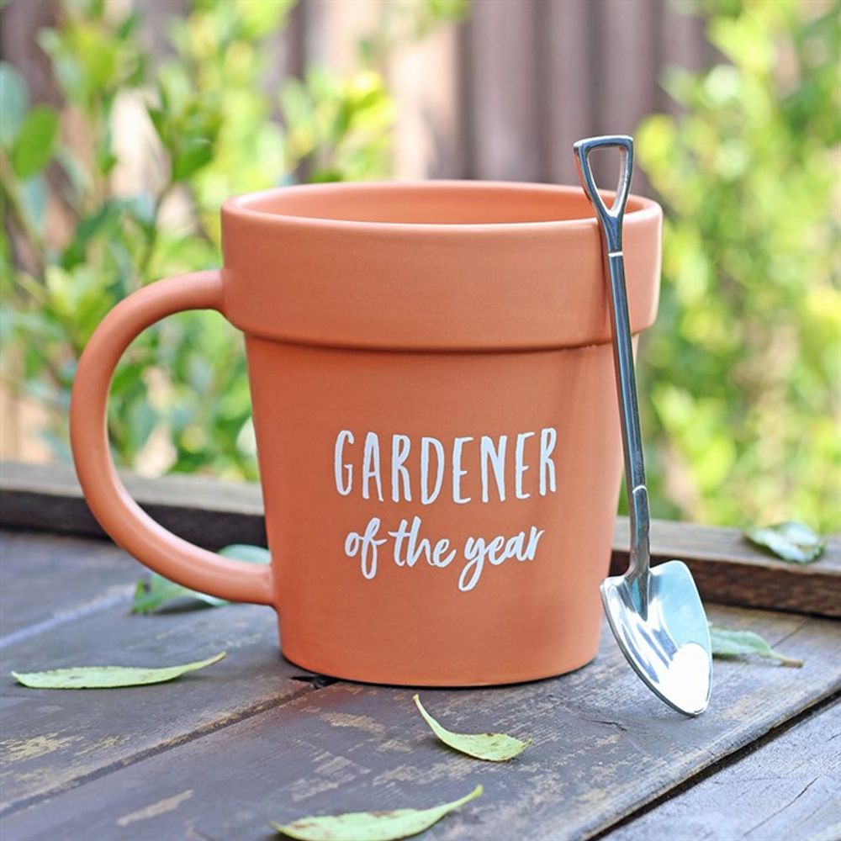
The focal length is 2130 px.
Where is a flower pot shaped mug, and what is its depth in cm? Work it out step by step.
Position in the image: (407, 421)
Opposite edges: (394, 186), (420, 682)
Size in the image = √((420 - 394)² + (682 - 186)²) = 497 px
Physical size ≈ 10.6 cm
Depth = focal length · physical size / size in the image = 2130 · 10.6 / 497 = 45.4 cm
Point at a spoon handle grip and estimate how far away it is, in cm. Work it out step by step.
Position in the image: (620, 333)
Opposite edges: (603, 138), (643, 572)
Size in the image = √((643 - 603)² + (572 - 138)²) = 436 px
Physical size ≈ 9.2 cm
Depth = focal length · physical size / size in the image = 2130 · 9.2 / 436 = 44.9 cm
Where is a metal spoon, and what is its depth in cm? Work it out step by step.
Position in the image: (665, 589)
Opposite edges: (594, 139), (678, 711)
Size in the image = √((678 - 594)² + (711 - 139)²) = 578 px
Physical size ≈ 12.4 cm
Depth = focal length · physical size / size in the image = 2130 · 12.4 / 578 = 45.7 cm
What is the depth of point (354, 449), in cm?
45.2
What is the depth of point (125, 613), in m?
0.52
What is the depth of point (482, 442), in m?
0.45
